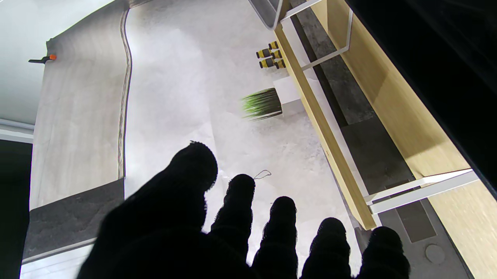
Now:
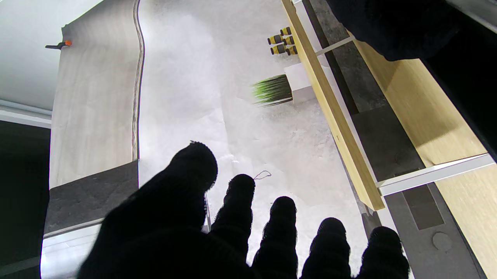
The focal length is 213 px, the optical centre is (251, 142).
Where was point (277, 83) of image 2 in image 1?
[266, 96]
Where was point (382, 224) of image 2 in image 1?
hidden
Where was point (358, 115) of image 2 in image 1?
[347, 127]
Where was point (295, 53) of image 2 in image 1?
[283, 67]
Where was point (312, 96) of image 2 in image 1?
[301, 109]
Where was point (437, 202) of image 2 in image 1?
[428, 213]
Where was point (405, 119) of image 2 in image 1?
[392, 132]
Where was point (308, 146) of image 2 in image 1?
[298, 159]
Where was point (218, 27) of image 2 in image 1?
[206, 41]
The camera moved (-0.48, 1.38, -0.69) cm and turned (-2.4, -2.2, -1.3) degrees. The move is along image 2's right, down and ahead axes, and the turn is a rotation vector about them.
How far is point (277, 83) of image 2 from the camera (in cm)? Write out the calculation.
In image 1: (266, 96)
Lens distortion: small
With the camera's turn undone = (266, 96) rotated by (2.4, 2.2, 1.3) degrees = (276, 87)
Parallax in y = 87 − 83 = 4 px, too small to triangulate
Estimated depth ≈ 61.6 cm
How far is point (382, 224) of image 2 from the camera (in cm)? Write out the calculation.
In image 1: hidden, so can't triangulate
Estimated depth ≈ 44.9 cm
